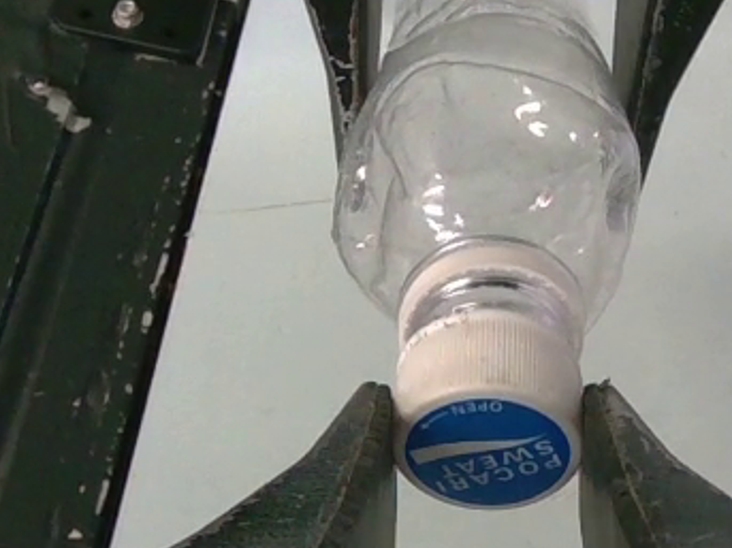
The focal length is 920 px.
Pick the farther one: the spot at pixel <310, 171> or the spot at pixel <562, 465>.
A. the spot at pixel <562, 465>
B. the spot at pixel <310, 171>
B
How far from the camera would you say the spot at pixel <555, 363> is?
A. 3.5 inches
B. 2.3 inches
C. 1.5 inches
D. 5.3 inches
D
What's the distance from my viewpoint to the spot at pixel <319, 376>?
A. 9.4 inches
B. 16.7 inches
B
